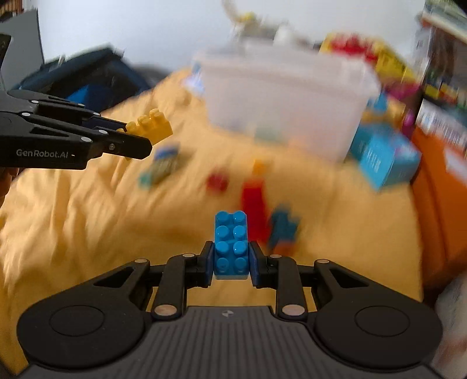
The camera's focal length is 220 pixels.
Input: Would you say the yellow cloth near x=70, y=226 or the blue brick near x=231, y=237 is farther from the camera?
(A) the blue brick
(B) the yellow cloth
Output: B
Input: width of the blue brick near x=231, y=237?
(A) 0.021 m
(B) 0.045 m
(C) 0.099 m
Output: A
